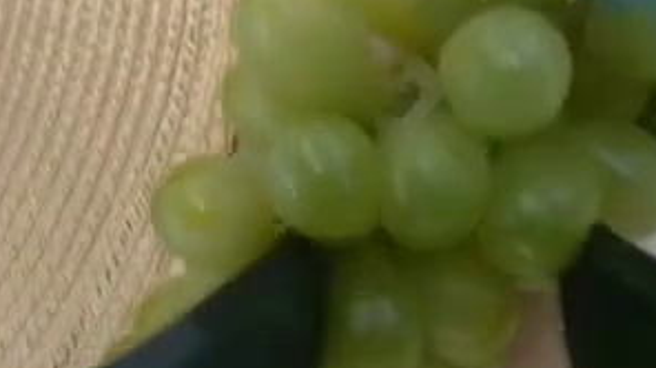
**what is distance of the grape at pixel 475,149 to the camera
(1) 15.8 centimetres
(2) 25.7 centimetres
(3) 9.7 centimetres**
3

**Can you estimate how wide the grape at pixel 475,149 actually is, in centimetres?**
1.4 centimetres.

